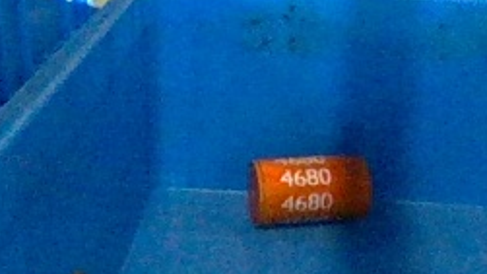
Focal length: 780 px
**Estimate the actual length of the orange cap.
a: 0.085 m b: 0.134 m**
a

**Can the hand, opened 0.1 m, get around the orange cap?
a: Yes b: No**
a

